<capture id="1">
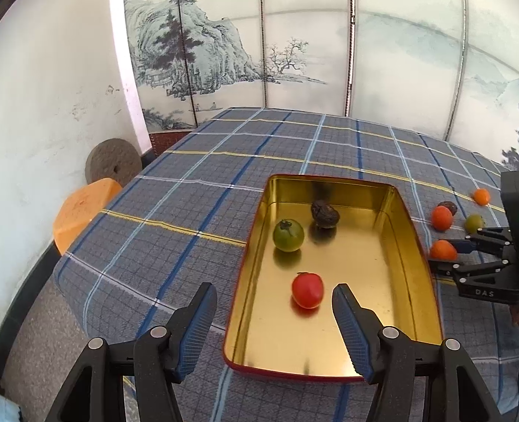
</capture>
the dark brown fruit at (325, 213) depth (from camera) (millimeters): 262
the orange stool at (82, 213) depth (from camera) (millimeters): 629
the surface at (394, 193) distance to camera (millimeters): 260
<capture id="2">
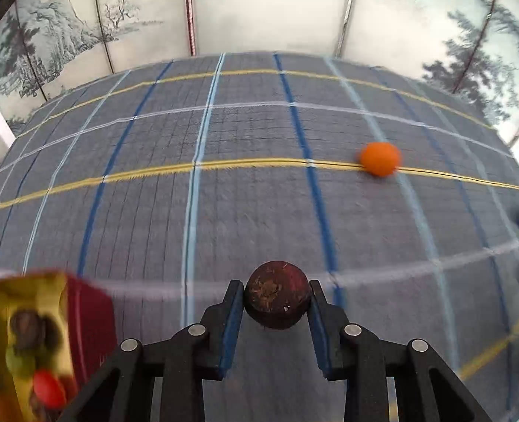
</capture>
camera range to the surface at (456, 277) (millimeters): 144
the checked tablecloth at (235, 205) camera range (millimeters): 178
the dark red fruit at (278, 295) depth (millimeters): 103
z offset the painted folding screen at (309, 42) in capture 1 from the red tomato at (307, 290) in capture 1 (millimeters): 615
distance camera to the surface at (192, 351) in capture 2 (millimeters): 60
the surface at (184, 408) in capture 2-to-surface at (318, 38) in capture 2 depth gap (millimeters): 545
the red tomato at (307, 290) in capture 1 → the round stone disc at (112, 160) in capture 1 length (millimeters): 1602
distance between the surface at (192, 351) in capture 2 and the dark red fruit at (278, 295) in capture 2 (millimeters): 53
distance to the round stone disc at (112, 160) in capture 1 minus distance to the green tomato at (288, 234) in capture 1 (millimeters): 1077
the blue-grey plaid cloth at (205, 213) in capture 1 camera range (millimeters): 323
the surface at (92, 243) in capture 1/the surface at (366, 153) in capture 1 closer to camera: surface at (92, 243) in capture 1
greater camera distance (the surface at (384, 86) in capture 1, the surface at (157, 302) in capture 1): surface at (384, 86) in capture 1
